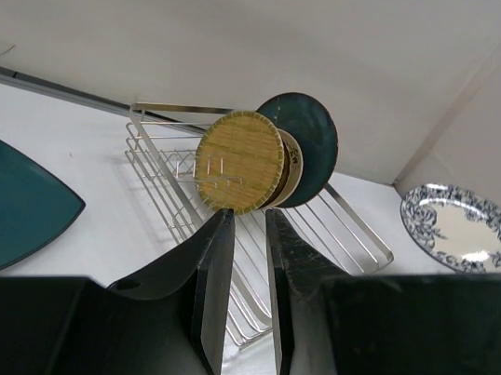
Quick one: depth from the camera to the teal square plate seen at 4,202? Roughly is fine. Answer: 439 millimeters
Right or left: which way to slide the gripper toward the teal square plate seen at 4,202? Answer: Left
